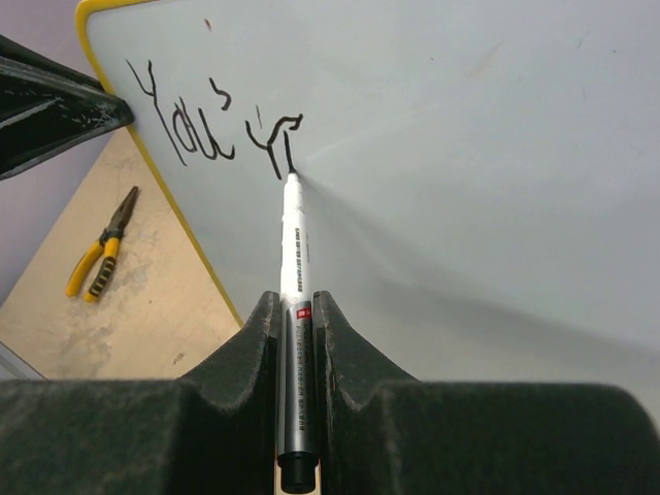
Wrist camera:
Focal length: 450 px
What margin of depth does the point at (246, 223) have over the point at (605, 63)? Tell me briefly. By about 13cm.
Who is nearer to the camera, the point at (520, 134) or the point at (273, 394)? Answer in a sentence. That's the point at (273, 394).
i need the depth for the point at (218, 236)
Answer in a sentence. That's 28cm.
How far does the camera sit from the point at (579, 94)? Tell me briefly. 13cm.
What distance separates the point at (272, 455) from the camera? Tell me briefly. Depth: 9cm.
